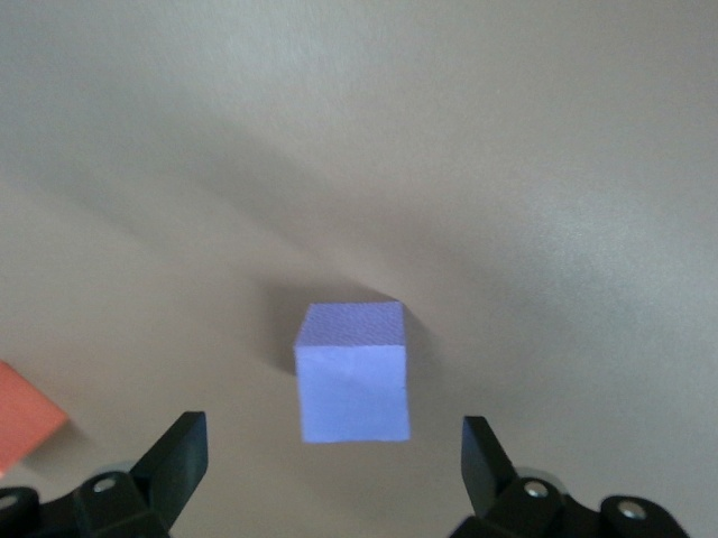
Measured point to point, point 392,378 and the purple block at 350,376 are 2cm apart.
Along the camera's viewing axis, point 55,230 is 28cm out.
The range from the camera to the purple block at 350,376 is 23cm.
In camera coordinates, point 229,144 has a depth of 26cm.
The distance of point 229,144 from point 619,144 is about 23cm.
